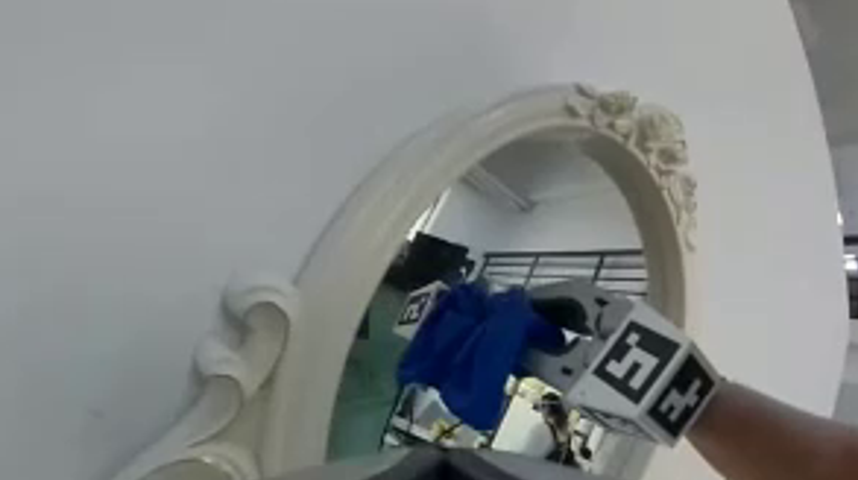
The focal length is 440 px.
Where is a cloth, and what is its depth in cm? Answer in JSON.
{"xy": [469, 346], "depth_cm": 39.7}
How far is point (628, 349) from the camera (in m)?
0.302
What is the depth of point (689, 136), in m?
0.652
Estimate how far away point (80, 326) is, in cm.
26.7
